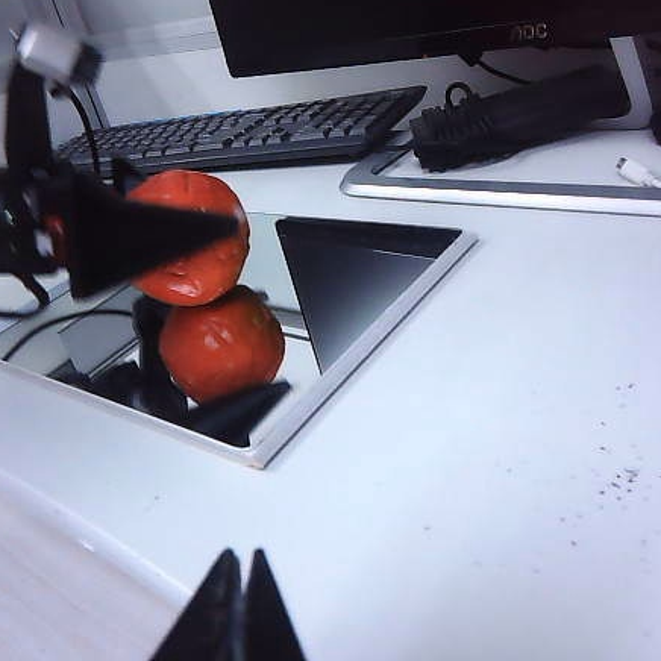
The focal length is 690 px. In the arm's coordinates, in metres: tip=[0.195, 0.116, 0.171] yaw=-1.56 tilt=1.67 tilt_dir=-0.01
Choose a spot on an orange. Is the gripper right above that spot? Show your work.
Orange: pixel (194, 281)
Spot straight below the gripper: below the picture
Gap right in the picture ≈ -0.070 m
Gap up in the picture ≈ 0.256 m
Picture right, in the arm's axes = (cos(yaw), sin(yaw)) = (cos(-1.56), sin(-1.56)) = (0.011, -1.000)
Picture up, in the arm's axes = (-sin(yaw), cos(yaw)) = (1.000, 0.011)
Move = gap right · picture right + gap up · picture up = -0.070 · (0.011, -1.000) + 0.256 · (1.000, 0.011) = (0.255, 0.073) m
Goal = tip + move = (0.195, 0.116) + (0.255, 0.073) = (0.450, 0.189) m
Length of the move = √(0.255² + 0.073²) = 0.265 m
Lined up (within 0.02 m)? 0.265 ≥ 0.02, so no
